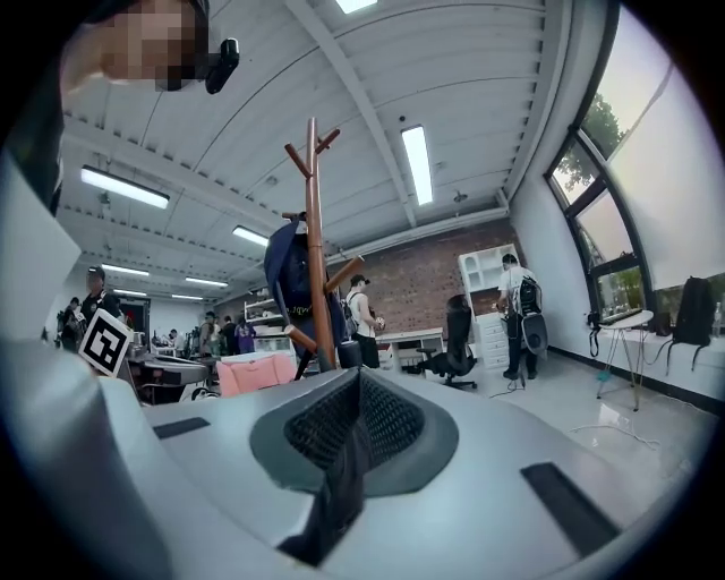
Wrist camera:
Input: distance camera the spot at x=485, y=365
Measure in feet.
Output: 6.6 ft
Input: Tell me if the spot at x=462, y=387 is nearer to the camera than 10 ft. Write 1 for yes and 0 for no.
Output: 1
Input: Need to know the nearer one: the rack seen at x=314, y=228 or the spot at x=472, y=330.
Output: The rack seen at x=314, y=228
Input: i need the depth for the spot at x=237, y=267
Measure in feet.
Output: 13.3 ft
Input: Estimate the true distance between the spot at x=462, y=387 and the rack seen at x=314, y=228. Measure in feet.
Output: 7.8 ft
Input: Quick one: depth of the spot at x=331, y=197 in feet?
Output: 7.7 ft
